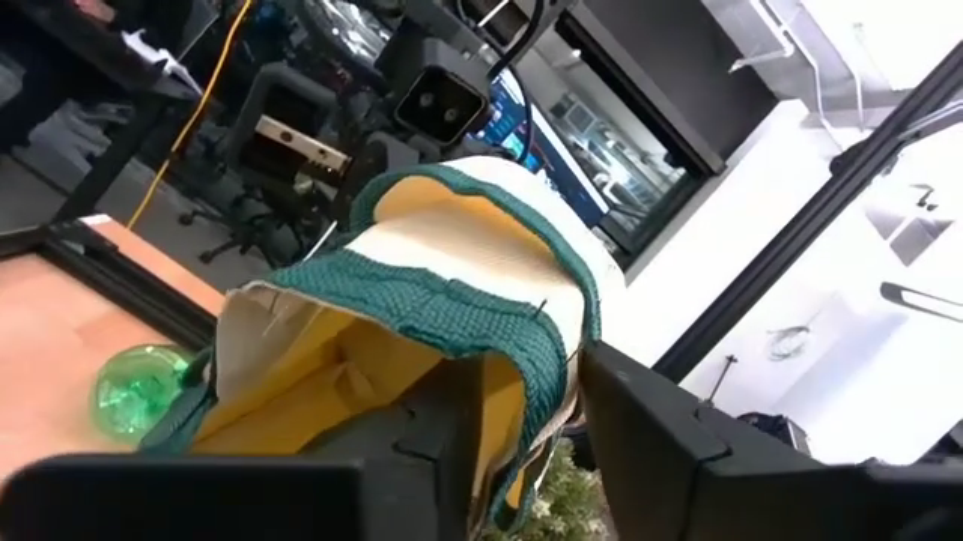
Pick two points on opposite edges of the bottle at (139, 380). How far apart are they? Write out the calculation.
Physical size: about 9.1 cm
Edges: (103, 432), (164, 346)
Apparent size = sqrt((164 - 103)^2 + (432 - 346)^2) = 105 px
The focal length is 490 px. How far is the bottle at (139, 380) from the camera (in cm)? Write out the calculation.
Distance = focal length * physical size / apparent size = 490 * 9.1 / 105 = 42.5 cm
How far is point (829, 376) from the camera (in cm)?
338.3
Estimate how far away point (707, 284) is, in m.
3.564
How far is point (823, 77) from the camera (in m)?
3.116
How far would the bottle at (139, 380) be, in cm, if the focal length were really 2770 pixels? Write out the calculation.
Distance = focal length * physical size / apparent size = 2770 * 9.1 / 105 = 240.1 cm
